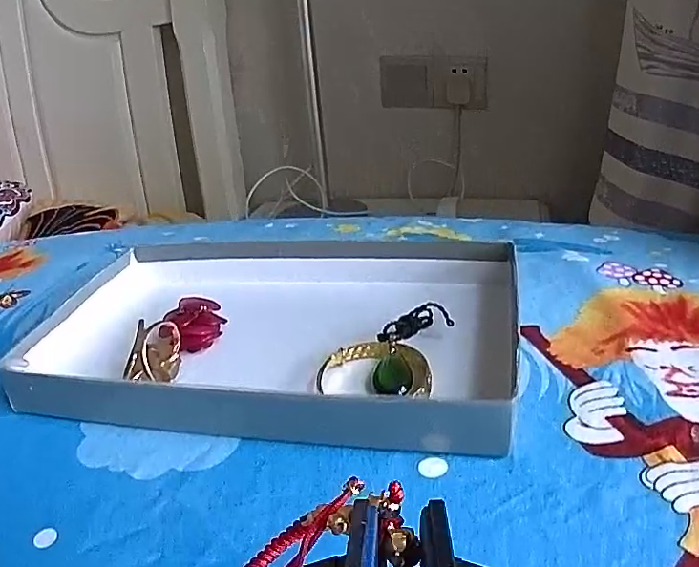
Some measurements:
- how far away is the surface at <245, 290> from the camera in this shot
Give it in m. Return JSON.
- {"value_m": 0.424}
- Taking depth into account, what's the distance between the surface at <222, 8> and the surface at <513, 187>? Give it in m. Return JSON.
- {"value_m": 0.602}
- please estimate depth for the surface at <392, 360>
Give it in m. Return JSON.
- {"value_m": 0.308}
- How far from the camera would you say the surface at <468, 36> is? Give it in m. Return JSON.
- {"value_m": 0.902}
